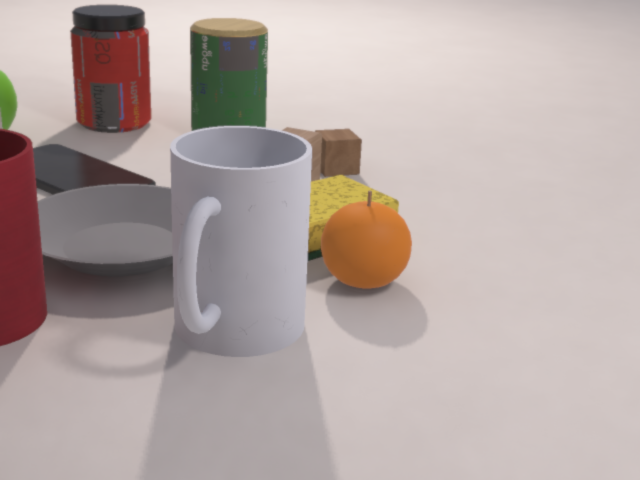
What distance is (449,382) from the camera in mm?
493

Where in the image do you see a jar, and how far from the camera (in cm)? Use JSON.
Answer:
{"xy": [111, 68], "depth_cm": 85.0}

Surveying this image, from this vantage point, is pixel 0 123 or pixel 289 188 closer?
pixel 289 188

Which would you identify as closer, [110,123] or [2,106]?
[2,106]

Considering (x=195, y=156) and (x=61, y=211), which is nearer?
(x=195, y=156)

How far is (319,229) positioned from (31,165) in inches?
8.17

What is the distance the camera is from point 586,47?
4.572ft

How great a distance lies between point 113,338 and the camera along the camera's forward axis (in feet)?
1.705

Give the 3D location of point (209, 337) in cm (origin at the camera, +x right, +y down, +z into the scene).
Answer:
(-6.3, 5.5, 50.5)

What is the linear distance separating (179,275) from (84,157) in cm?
37.2

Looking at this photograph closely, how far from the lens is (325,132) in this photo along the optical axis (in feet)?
2.626

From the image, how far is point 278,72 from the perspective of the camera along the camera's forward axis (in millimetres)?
1147

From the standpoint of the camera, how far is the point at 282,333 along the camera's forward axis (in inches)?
20.19

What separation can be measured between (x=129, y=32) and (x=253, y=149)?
0.372 meters

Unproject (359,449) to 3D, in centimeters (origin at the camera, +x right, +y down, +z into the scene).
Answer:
(1.9, 10.2, 43.4)

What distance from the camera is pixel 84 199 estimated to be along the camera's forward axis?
66.9cm

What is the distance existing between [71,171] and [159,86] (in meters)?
0.329

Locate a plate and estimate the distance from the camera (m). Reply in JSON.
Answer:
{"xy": [109, 229], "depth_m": 0.654}

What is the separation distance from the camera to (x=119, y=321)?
53.8 cm
